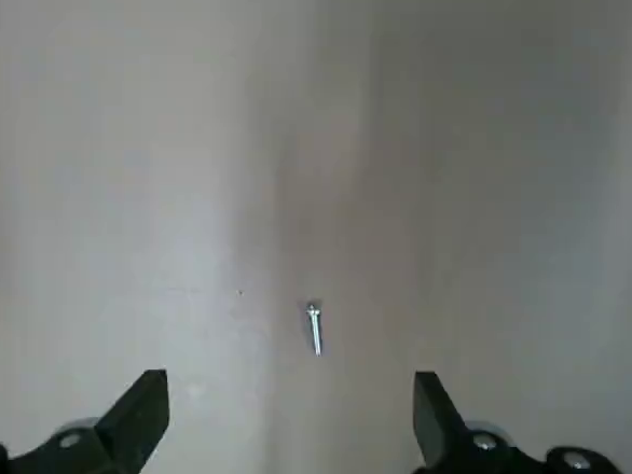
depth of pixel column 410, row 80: 9.6 inches
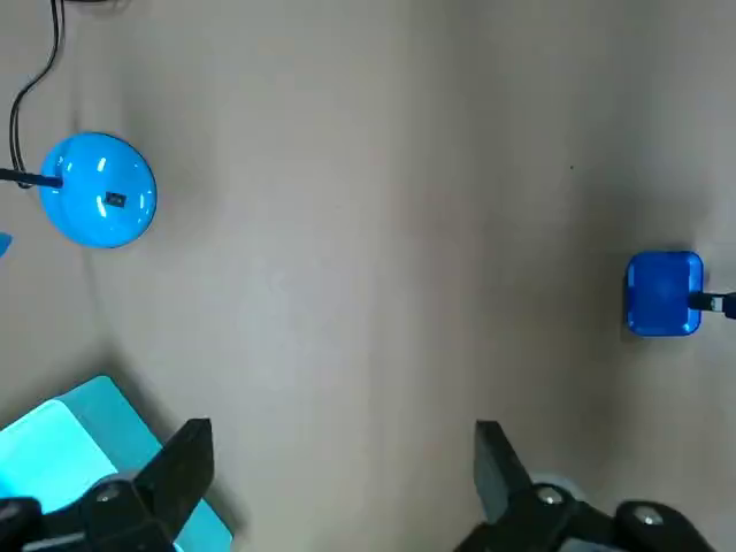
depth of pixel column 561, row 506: 3.6 inches
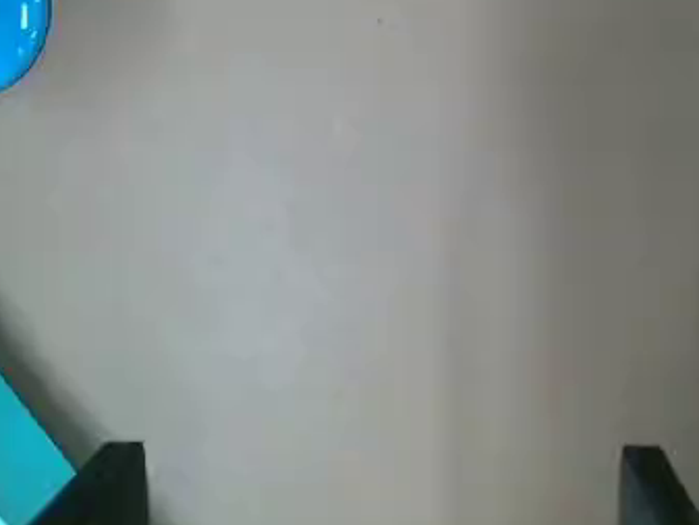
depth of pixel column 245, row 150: 22.9 inches
